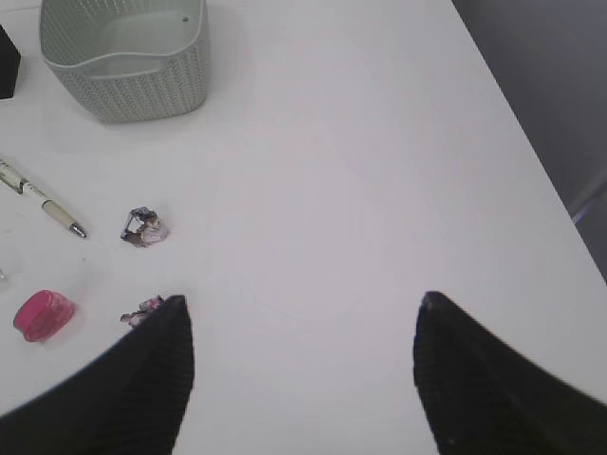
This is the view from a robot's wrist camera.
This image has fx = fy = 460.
Ignoring sideways offset, the pink sharpener is ahead of the fingertips along the gripper's axis by 20 centimetres.
The Euclidean distance from the gripper fingertips to the basket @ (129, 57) is 37 centimetres.
To point right at the pink sharpener, I need to shift 19 centimetres to the left and 15 centimetres down.
